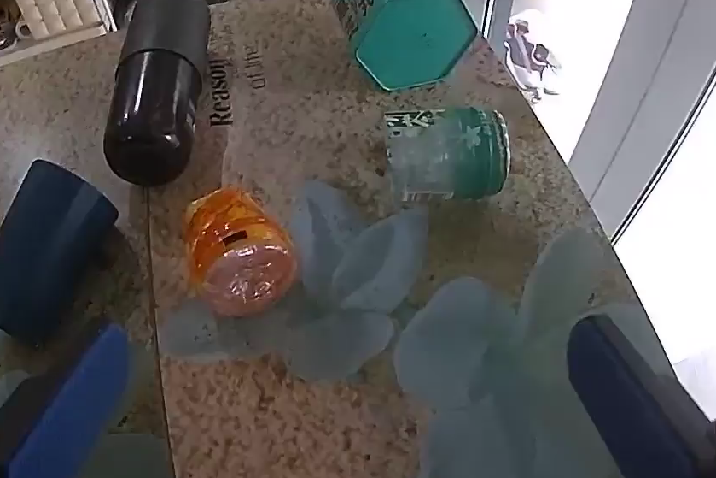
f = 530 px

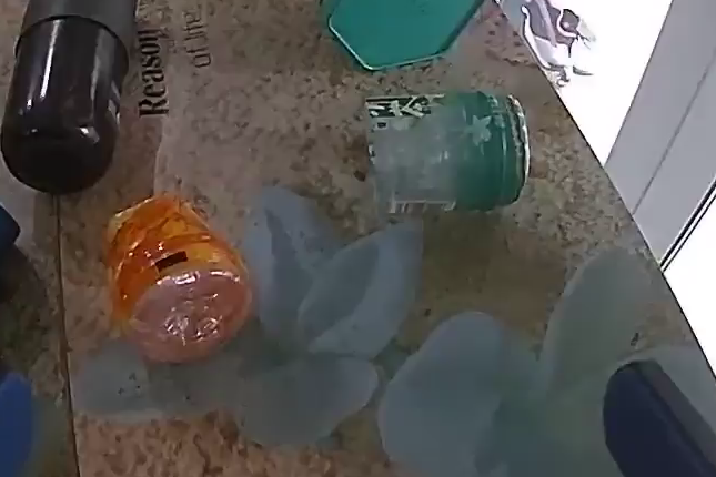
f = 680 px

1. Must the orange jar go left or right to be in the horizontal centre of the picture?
right
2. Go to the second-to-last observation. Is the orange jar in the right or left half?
left
